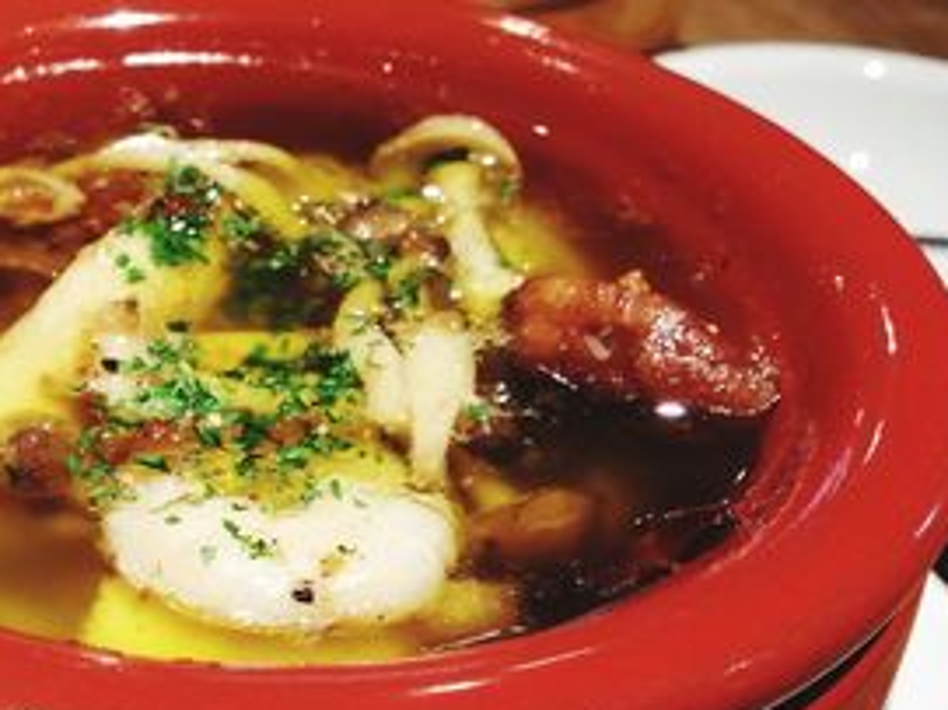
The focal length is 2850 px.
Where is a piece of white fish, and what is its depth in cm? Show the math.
Position in the image: (285, 554)
Opposite edges: (106, 543), (453, 561)
Apparent span = sqrt((453 - 106)^2 + (561 - 543)^2) = 347 px
True span ≈ 2.9 cm
Distance from the camera = focal length * true span / apparent span = 2850 * 2.9 / 347 = 23.8 cm
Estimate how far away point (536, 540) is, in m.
0.245
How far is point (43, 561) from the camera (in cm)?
24.0
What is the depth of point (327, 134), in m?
0.299
